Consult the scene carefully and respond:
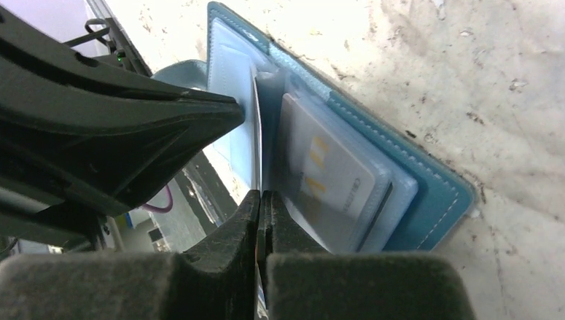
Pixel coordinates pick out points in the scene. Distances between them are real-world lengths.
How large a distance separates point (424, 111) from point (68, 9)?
68.4 centimetres

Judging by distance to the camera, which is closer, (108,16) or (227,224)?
(227,224)

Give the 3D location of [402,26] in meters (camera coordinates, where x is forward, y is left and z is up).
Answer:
(0.090, -0.034, 0.038)

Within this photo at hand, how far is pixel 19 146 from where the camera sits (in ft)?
0.309

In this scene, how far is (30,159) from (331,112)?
0.339 feet

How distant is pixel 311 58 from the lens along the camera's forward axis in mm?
126

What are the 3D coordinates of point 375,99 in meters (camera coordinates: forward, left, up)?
(0.107, -0.031, 0.020)

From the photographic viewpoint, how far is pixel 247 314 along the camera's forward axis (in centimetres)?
6.7

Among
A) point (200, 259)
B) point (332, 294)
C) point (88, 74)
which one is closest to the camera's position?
point (332, 294)

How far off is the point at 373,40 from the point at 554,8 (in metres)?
0.045

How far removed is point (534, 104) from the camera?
71mm

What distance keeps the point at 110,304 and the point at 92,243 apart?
0.134 metres

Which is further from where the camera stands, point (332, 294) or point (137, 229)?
point (137, 229)

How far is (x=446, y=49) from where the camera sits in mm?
82

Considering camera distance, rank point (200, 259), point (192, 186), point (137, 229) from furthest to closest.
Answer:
point (137, 229)
point (192, 186)
point (200, 259)

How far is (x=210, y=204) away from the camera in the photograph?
316 millimetres

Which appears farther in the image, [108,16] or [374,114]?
[108,16]

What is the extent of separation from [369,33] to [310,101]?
3.5 centimetres

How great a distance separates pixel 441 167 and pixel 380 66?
1.42 inches

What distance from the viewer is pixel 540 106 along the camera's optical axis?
0.070 m

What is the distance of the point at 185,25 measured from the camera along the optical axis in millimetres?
222

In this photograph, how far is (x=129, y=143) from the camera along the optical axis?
14.1 cm

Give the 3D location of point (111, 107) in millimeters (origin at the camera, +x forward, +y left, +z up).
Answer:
(119, 66, 20)
